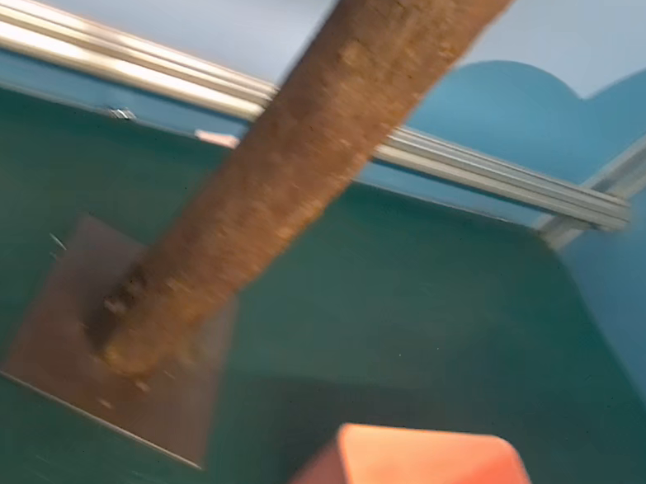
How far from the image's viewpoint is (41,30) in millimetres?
405

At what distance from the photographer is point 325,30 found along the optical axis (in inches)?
8.47

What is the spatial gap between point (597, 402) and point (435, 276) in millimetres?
216

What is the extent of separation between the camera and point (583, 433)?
24.42 inches

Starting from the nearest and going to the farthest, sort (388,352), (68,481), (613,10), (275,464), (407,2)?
1. (407,2)
2. (68,481)
3. (275,464)
4. (388,352)
5. (613,10)

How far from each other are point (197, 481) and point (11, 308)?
153 millimetres

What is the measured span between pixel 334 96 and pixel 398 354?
0.338 meters

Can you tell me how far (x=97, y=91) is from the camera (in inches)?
18.18

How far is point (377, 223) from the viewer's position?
606mm

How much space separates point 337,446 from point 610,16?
0.542 meters

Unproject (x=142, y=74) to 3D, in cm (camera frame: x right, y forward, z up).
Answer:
(-16.1, 45.9, 13.8)

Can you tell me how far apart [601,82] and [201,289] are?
0.621 m

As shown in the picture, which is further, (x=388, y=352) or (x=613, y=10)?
(x=613, y=10)

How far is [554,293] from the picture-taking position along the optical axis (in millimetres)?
748

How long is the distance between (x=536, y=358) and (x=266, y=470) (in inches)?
14.47

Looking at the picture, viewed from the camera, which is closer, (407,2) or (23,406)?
(407,2)

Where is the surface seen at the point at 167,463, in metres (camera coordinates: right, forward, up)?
(-0.097, 0.342, -0.125)

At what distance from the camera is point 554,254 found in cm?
80.4

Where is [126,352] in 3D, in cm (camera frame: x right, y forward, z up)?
(-12.5, 34.0, -6.5)

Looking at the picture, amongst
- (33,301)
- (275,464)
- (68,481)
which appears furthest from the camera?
(275,464)

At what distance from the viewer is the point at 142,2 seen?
459 mm

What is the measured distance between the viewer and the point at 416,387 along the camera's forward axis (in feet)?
1.675

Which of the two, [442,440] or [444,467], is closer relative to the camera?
[442,440]
